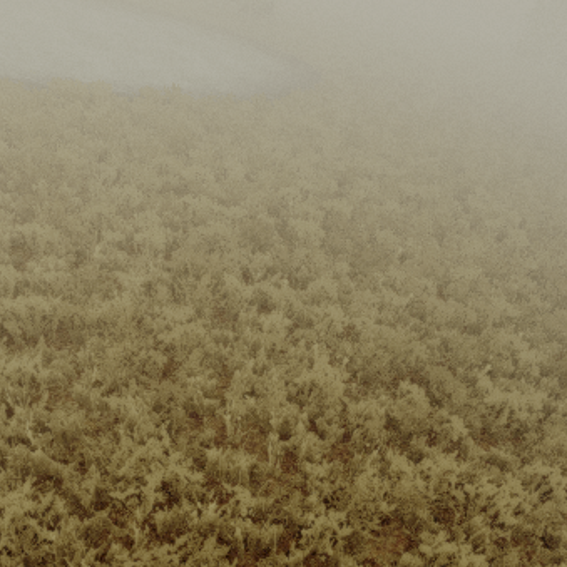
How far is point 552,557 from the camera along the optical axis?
559 centimetres

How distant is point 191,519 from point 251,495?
2.58 feet

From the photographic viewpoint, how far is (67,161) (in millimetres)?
11227

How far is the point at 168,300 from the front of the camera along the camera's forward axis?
27.5 ft

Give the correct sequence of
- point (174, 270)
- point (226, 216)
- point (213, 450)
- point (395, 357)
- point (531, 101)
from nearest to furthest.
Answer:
point (213, 450), point (395, 357), point (174, 270), point (226, 216), point (531, 101)

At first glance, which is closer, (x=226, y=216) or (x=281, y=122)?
(x=226, y=216)

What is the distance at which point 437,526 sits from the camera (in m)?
5.53

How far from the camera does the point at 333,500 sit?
217 inches

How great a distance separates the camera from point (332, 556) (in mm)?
5082

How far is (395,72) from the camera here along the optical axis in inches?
1199

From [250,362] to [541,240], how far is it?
32.5ft

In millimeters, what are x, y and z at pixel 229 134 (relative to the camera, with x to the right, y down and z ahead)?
(-1261, -3742, 14862)

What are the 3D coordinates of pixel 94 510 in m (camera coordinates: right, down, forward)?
(-1.77, 2.18, 5.09)

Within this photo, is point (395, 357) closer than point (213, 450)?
No

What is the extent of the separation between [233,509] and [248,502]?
0.75ft

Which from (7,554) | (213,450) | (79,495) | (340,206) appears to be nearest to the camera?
(7,554)

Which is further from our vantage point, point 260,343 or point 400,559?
point 260,343

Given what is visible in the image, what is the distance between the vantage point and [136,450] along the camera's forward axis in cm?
535

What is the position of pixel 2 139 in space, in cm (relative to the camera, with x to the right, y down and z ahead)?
(-541, -271, 1187)

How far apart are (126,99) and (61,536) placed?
506 inches

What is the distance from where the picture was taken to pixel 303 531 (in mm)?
5118
